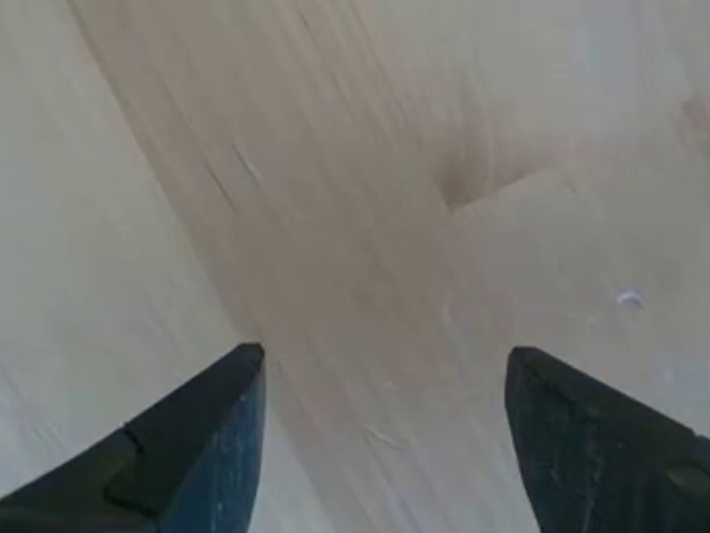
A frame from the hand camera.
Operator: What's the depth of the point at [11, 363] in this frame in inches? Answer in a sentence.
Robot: Seen from the camera, the point at [11, 363] lies at a depth of 5.1 inches.
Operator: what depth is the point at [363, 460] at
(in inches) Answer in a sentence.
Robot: Looking through the camera, the point at [363, 460] is about 5.2 inches away.
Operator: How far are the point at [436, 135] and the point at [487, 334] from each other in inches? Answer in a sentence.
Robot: The point at [487, 334] lies at a distance from the point at [436, 135] of about 1.5 inches.
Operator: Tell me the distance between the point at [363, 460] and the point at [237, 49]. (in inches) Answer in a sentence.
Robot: Between the point at [363, 460] and the point at [237, 49], the distance is 3.2 inches.
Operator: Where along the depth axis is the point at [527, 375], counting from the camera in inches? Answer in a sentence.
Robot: From the viewpoint of this photo, the point at [527, 375] is 3.7 inches away.
